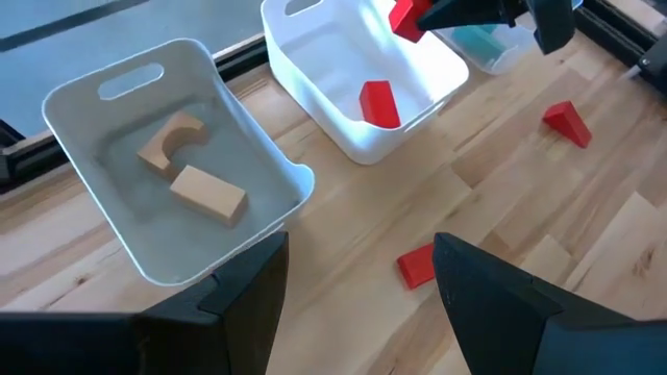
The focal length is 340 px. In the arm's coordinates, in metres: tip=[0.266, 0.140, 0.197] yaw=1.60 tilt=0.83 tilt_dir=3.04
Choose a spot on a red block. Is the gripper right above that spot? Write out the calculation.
Red block: at (561, 118)
Spot straight below the gripper: (314, 320)
Offset right in the picture ~ 0.309 m
Offset up in the picture ~ 0.244 m
Picture right, in the arm's axes = (cos(yaw), sin(yaw)) = (cos(1.60), sin(1.60)) = (-0.029, 1.000)
Picture up, in the arm's axes = (-sin(yaw), cos(yaw)) = (-1.000, -0.029)
Move = offset right * picture right + offset up * picture up = 0.309 * (-0.029, 1.000) + 0.244 * (-1.000, -0.029) = (-0.253, 0.302) m
Target = tip + move = (0.266, 0.140) + (-0.253, 0.302) = (0.013, 0.442) m
Length of the move = sqrt((-0.253)**2 + 0.302**2) = 0.394 m
Lined up (within 0.02 m)? 0.394 >= 0.02, so no
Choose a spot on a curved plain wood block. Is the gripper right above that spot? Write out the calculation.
Curved plain wood block: at (181, 131)
Spot straight below the gripper: (314, 320)
Offset right in the picture ~ -0.136 m
Offset up in the picture ~ 0.168 m
Picture right, in the arm's axes = (cos(yaw), sin(yaw)) = (cos(1.60), sin(1.60)) = (-0.029, 1.000)
Picture up, in the arm's axes = (-sin(yaw), cos(yaw)) = (-1.000, -0.029)
Move = offset right * picture right + offset up * picture up = -0.136 * (-0.029, 1.000) + 0.168 * (-1.000, -0.029) = (-0.164, -0.141) m
Target = tip + move = (0.266, 0.140) + (-0.164, -0.141) = (0.102, -0.001) m
Length of the move = sqrt((-0.164)**2 + (-0.141)**2) = 0.216 m
Lined up (within 0.02 m)? 0.216 >= 0.02, so no
